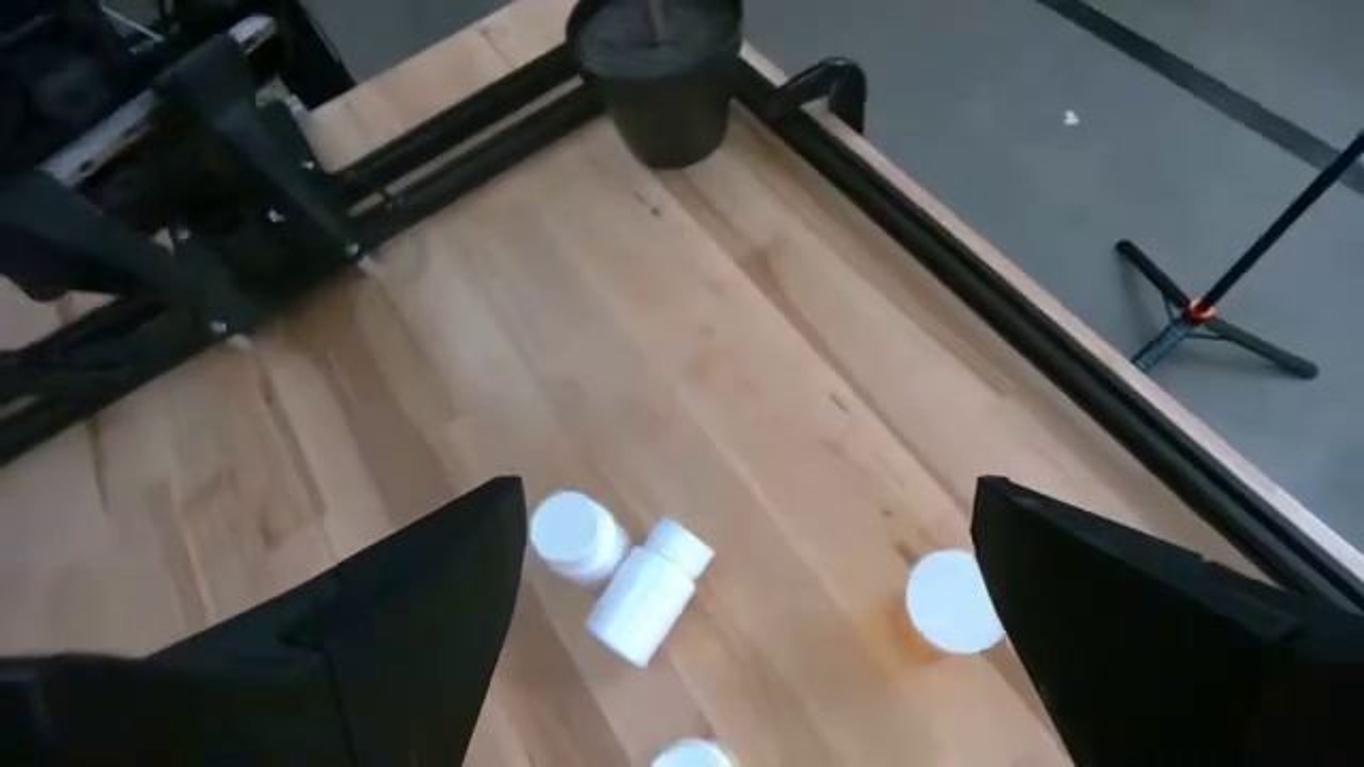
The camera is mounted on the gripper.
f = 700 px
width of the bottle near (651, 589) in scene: 39 millimeters.
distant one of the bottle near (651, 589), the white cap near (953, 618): The bottle.
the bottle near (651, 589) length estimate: 68 millimeters.
